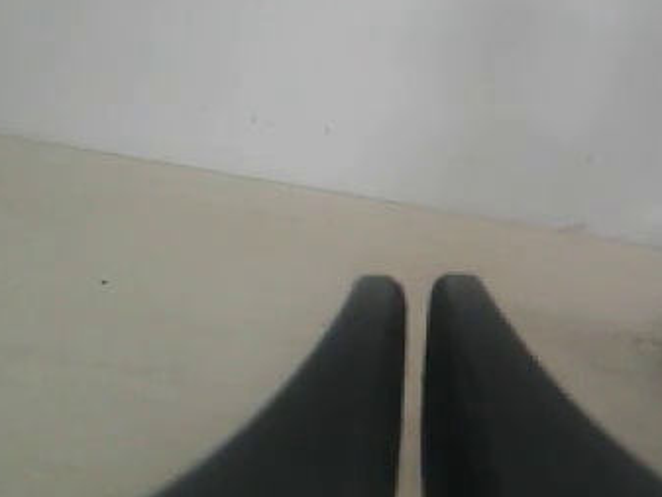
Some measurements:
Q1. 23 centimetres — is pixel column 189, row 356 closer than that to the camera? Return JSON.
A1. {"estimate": false}

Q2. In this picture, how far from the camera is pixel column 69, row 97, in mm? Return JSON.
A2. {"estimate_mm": 661}

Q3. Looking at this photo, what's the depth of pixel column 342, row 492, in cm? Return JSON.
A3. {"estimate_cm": 7.0}

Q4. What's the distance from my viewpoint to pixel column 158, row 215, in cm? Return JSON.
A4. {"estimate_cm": 62.9}

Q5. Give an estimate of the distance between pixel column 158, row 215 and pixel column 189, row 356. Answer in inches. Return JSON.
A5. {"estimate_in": 5.8}

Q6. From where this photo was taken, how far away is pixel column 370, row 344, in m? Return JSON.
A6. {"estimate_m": 0.097}

